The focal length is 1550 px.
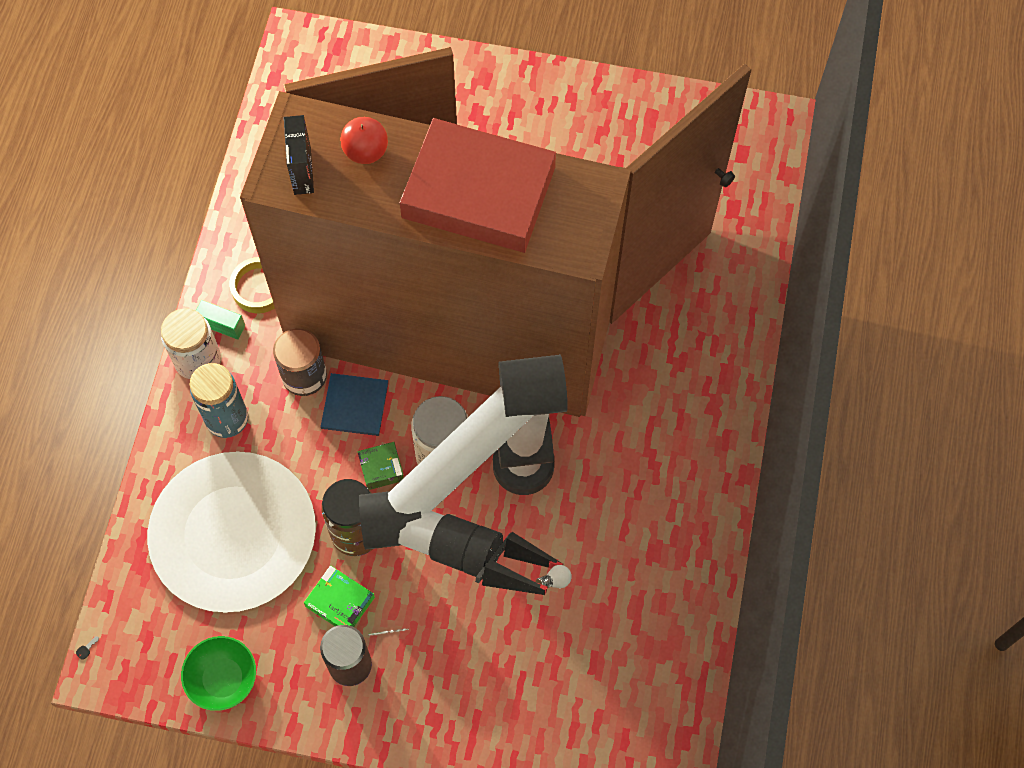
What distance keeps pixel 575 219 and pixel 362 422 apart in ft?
1.937

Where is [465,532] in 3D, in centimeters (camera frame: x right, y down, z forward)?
(-6.1, 19.6, 205.5)

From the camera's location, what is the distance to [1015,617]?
10.587 feet

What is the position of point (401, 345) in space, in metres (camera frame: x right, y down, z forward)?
(-0.173, -0.060, 2.440)

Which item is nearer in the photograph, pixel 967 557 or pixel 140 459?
pixel 140 459

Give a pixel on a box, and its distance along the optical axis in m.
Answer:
[478,185], 2.080 m

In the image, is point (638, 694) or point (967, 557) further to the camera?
point (967, 557)

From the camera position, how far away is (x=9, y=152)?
3.656 metres

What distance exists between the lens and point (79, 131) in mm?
3679

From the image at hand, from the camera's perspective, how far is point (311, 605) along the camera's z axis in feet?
7.789

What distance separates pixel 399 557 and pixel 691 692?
0.494 m

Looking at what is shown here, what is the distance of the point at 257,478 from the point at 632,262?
0.684 meters

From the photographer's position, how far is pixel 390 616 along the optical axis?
239.4cm

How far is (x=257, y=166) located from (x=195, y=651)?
29.20 inches

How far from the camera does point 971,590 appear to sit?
3.249 m

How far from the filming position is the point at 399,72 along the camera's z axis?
2.218 metres

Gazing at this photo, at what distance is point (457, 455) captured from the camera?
2.041 metres

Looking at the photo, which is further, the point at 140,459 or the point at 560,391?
the point at 140,459

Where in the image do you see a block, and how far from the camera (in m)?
(222, 319), 2.543 m
